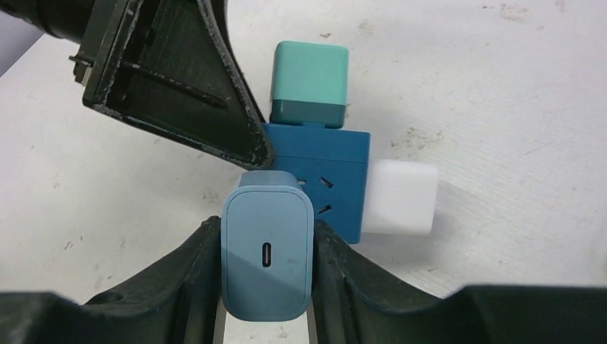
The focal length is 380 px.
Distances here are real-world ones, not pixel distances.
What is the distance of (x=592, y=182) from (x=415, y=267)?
12.1 cm

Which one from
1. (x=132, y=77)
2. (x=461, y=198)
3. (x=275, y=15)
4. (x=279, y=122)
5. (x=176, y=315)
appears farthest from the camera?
(x=275, y=15)

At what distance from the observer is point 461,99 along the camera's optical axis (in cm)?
30.3

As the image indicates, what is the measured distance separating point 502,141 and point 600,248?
87 millimetres

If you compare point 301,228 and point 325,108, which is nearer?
point 301,228

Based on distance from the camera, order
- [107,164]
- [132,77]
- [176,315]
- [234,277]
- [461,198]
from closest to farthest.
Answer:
[176,315] < [234,277] < [132,77] < [461,198] < [107,164]

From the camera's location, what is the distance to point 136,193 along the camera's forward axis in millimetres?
350

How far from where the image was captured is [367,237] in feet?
0.88

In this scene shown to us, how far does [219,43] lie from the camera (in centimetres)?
16.5

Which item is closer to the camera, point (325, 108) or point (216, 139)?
point (216, 139)

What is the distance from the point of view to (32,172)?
1.350ft

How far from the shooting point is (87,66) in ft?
0.53

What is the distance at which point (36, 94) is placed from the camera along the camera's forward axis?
487mm

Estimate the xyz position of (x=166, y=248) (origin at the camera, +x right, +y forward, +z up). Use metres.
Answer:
(-0.115, 0.311, -0.064)

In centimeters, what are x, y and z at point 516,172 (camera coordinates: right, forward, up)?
(14.2, 26.4, -0.1)

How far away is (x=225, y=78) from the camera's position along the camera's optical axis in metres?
0.17

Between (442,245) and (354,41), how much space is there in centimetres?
20.7

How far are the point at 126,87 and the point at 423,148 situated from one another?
213 millimetres

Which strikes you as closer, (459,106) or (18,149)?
(459,106)

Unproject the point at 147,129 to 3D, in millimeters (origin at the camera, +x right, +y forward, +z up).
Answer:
(-68, 161, 19)

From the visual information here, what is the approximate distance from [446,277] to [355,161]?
0.11m

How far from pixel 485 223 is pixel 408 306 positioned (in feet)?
0.70

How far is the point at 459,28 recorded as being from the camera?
1.104 feet
